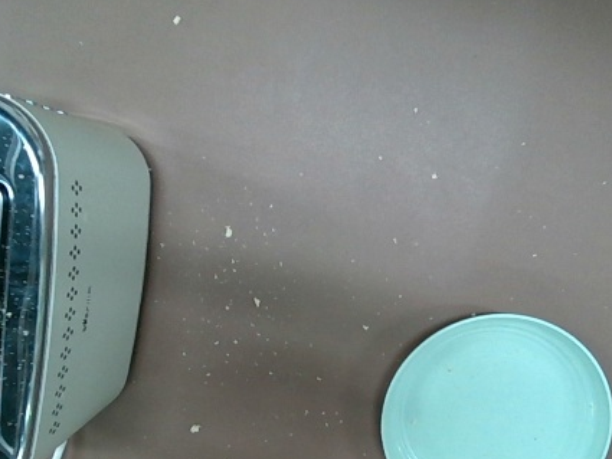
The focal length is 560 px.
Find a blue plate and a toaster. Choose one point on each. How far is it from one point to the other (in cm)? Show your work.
Blue plate: at (498, 406), depth ≈ 49.5 cm
Toaster: at (3, 205), depth ≈ 30.3 cm
Difference in the image plane ≈ 36.3 cm
Depth difference = 49.5 − 30.3 = 19.2 cm
Total distance = √(difference in the image plane² + depth difference²) = √(36.3² + 19.2²) = 41.1 cm
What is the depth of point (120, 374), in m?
0.48
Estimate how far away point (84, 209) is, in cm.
34.6
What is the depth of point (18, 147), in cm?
29.7
